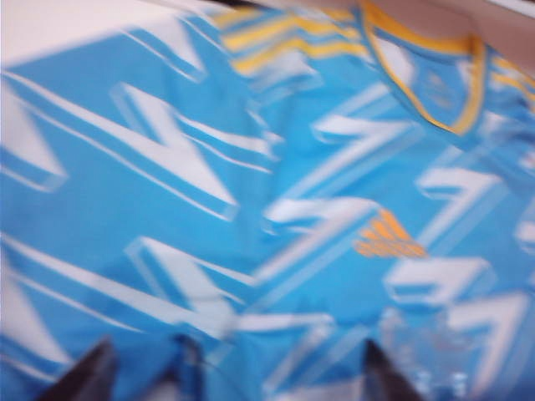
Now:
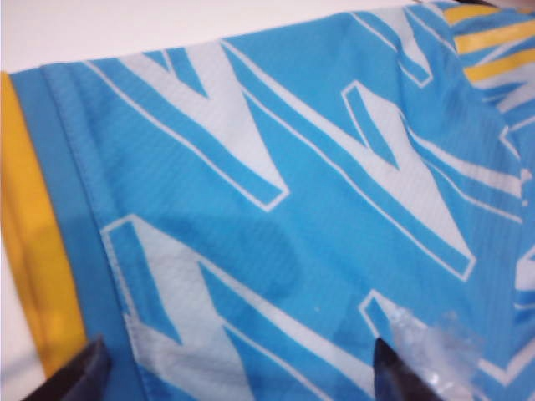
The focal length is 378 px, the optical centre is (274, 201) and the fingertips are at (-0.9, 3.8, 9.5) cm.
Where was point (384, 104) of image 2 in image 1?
[152, 99]
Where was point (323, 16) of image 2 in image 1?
[97, 38]
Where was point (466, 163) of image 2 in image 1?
[227, 134]
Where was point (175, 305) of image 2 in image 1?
out of view
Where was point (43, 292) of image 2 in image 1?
out of view
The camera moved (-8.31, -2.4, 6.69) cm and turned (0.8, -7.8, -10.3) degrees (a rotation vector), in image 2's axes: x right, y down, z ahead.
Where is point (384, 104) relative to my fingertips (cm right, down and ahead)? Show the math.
Match in image 1: (152, 99)
Lens distortion: small
With the camera's turn undone = (152, 99) rotated by (-0.8, 7.8, 10.3) degrees = (226, 93)
Shift in x = 226 − 384 = -158 px
Pixels from centre = 226 − 274 = -48 px
Depth = (focal length × move right − pixels from centre × move ahead) / shift = (378 × (-8.31) − (-48) × 6.69) / (-158) = (-3141.18 − (-321.12)) / (-158) = -2820.06 / (-158) = 17.8 cm
Right of the camera = (x − centre x) × depth / focal length = (384 − 274) × 17.8 / 378 = 5.2 cm
Down from the camera = (y − centre y) × depth / focal length = (104 − 201) × 17.8 / 378 = -4.6 cm
From the fingertips = (right, down, depth) − fingertips = (5.2, -4.6, 17.8) − (-0.9, 3.8, 9.5) = (6.1, -8.4, 8.3) cm
Between the fingers? no
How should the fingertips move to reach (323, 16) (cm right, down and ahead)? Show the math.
Match in image 1: (97, 38)
Lens distortion: small
With the camera's turn undone = (97, 38) rotated by (-0.8, 7.8, 10.3) degrees = (186, 29)
Shift in x = 186 − 323 = -137 px
Pixels from centre = 186 − 274 = -88 px
Depth = (focal length × move right − pixels from centre × move ahead) / shift = (378 × (-8.31) − (-88) × 6.69) / (-137) = (-3141.18 − (-588.72)) / (-137) = -2552.46 / (-137) = 18.6 cm
Right of the camera = (x − centre x) × depth / focal length = (323 − 274) × 18.6 / 378 = 2.4 cm
Down from the camera = (y − centre y) × depth / focal length = (16 − 201) × 18.6 / 378 = -9.1 cm
From the fingertips = (right, down, depth) − fingertips = (2.4, -9.1, 18.6) − (-0.9, 3.8, 9.5) = (3.3, -12.9, 9.1) cm
Between the fingers? no
